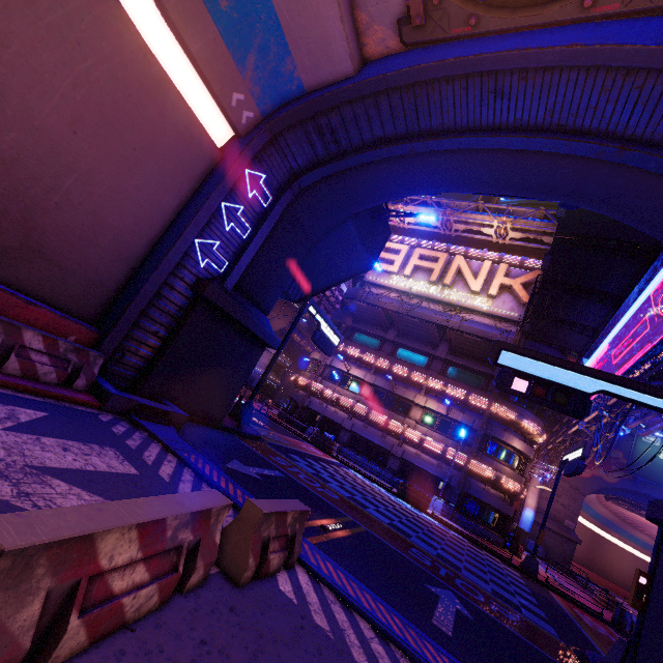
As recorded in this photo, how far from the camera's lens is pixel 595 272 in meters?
18.1

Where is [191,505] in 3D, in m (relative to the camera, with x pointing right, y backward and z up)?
(-1.40, -3.30, -1.73)

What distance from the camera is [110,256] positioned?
8641mm

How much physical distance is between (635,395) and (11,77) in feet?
54.5

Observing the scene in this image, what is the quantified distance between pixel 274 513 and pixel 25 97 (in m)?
8.87

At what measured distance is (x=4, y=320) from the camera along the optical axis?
19.4 feet

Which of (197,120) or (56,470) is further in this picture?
(197,120)

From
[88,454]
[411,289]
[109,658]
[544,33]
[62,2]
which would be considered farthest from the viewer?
[411,289]

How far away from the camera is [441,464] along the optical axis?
2602 centimetres

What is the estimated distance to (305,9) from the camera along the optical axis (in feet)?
27.3

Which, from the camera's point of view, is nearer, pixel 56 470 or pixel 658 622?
pixel 56 470

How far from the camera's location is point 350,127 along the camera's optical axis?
10.8 meters

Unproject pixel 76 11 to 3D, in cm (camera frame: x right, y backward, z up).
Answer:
(-507, -658, 635)

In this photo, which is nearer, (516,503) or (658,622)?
(658,622)

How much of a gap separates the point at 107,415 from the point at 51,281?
3469 millimetres

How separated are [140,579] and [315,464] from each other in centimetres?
1506

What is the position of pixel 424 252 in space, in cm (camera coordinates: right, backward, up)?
(929, -3322, 794)

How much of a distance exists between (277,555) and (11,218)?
8318 mm

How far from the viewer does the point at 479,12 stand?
6.96 m

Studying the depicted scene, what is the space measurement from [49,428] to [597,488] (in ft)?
169

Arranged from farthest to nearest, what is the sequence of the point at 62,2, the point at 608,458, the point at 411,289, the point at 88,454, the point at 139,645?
the point at 608,458 → the point at 411,289 → the point at 62,2 → the point at 88,454 → the point at 139,645

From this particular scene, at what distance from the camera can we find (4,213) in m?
6.75

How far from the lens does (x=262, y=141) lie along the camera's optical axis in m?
10.4
